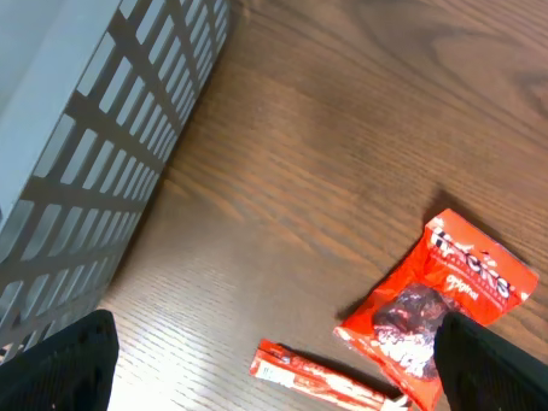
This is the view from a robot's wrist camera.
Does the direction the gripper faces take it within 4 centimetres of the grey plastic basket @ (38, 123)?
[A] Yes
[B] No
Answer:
B
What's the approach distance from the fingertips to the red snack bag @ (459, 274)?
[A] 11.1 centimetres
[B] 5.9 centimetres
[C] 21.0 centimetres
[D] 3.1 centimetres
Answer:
C
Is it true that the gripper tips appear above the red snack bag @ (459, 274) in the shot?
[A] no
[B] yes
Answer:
A
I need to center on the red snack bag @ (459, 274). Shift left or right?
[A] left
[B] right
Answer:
B
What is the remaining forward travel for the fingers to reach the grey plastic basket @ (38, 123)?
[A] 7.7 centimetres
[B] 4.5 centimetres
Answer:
B
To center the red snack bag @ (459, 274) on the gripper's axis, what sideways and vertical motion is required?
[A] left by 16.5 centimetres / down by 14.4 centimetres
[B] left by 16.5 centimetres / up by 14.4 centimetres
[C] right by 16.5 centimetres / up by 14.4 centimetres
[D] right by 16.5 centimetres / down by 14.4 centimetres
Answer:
D
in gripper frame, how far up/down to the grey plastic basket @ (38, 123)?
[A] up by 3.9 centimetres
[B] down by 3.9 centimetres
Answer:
A
